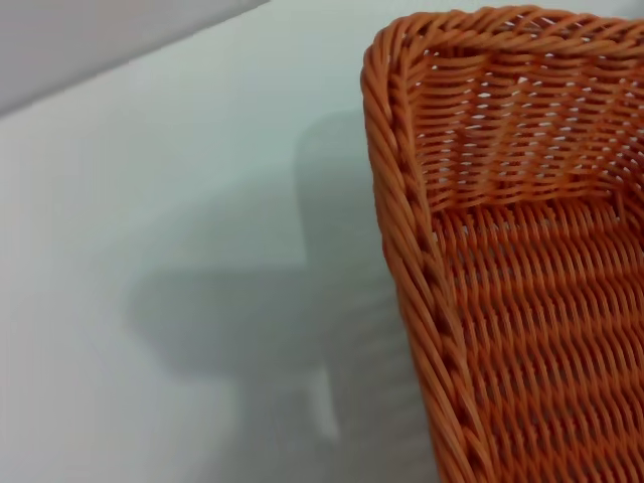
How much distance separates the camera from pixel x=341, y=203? 14.3 inches
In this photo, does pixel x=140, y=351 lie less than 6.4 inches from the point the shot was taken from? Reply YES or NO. NO
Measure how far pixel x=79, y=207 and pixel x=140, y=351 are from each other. 3.7 inches
